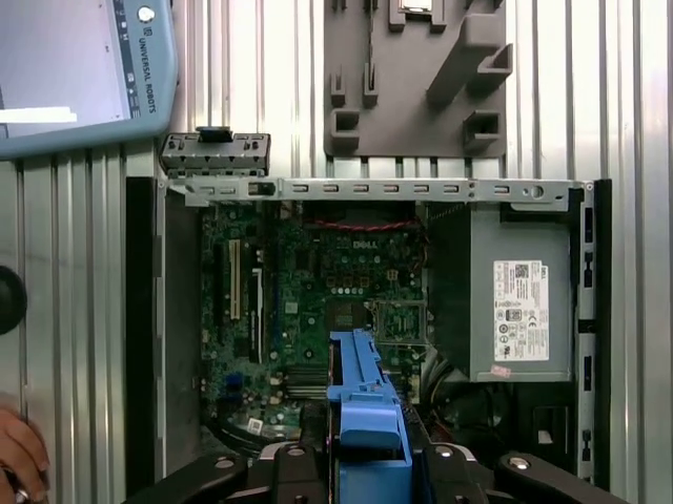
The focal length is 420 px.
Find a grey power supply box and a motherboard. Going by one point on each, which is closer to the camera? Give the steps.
Grey power supply box: pixel (522, 305), depth ≈ 31.9 cm
Motherboard: pixel (317, 305), depth ≈ 45.8 cm
Comparison: 31.9 < 45.8
Closer: grey power supply box
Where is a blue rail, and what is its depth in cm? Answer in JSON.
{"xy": [363, 403], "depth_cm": 13.1}
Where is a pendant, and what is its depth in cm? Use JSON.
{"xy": [74, 74], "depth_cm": 44.5}
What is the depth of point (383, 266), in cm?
45.8
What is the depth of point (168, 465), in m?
0.32
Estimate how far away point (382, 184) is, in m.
0.30
